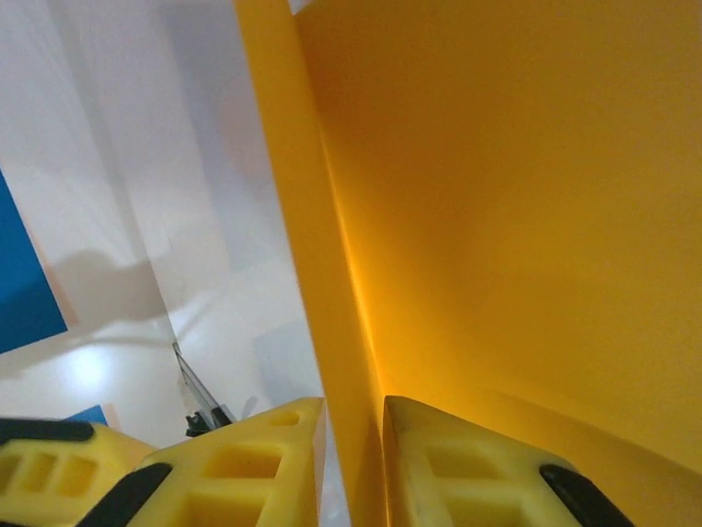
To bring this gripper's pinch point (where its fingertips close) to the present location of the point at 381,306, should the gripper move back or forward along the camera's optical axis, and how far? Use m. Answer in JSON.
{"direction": "forward", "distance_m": 0.048}

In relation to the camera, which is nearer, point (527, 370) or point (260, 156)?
point (527, 370)

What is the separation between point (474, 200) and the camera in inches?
3.80

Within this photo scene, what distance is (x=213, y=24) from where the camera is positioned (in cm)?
18.0

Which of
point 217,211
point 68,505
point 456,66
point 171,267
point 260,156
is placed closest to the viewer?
point 456,66

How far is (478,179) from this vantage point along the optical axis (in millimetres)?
93

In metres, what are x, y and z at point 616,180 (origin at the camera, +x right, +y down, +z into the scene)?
(0.044, -0.014, 0.070)

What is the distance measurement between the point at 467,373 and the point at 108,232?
0.625m

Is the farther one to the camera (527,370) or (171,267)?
(171,267)

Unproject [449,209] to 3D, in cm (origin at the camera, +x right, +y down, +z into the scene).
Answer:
(2.4, -1.3, 10.4)

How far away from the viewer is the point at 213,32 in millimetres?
182

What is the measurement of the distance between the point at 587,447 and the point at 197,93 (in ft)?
0.737

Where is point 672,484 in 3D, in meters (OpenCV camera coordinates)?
(0.060, 0.041, 0.079)

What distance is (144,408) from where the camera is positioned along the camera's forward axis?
673 mm

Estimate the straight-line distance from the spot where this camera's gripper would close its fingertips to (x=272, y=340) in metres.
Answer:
0.165

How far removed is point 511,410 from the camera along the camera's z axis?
10.8cm

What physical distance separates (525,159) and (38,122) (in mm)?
659

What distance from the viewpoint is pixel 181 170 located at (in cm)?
30.4

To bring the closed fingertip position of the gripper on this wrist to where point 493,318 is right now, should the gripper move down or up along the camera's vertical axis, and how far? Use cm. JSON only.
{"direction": "up", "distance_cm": 2.0}

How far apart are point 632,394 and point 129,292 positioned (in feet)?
2.211

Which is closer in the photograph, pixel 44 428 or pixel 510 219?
pixel 510 219

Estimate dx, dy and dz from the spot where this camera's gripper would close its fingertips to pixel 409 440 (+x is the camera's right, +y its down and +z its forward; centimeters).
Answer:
(0.9, -0.4, -2.3)

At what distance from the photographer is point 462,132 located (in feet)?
0.305

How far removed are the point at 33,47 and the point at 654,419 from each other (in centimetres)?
71.2

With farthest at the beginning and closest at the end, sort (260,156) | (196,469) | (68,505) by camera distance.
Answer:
(260,156) → (68,505) → (196,469)

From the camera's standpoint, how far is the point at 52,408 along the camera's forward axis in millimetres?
599

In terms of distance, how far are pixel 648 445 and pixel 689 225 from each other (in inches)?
1.71
